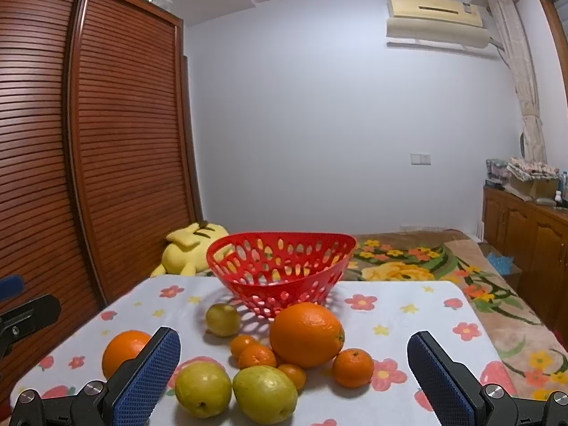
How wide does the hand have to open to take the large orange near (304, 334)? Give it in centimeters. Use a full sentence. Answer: The large orange near (304, 334) is roughly 8 cm across.
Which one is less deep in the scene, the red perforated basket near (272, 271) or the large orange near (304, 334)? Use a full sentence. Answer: In this photo, of the red perforated basket near (272, 271) and the large orange near (304, 334), the one closer to the camera is the large orange.
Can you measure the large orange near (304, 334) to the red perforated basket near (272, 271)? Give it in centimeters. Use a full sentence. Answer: Going straight from the large orange near (304, 334) to the red perforated basket near (272, 271) covers 27 cm.
